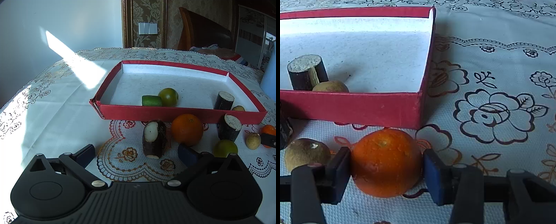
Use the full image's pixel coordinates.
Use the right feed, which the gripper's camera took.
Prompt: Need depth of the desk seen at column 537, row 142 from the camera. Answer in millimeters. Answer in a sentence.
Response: The desk seen at column 537, row 142 has a depth from the camera of 183 millimeters.

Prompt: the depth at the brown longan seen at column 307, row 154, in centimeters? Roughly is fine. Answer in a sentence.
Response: The camera is separated from the brown longan seen at column 307, row 154 by 16 centimeters.

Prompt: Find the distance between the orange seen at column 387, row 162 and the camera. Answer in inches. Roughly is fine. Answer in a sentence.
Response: From where the picture was taken, the orange seen at column 387, row 162 is about 5 inches away.

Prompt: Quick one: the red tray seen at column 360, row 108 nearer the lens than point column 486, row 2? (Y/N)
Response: Y

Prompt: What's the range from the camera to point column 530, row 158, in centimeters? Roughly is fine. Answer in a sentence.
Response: The depth of point column 530, row 158 is 17 centimeters.

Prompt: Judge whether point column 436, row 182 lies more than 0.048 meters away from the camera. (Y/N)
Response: Y

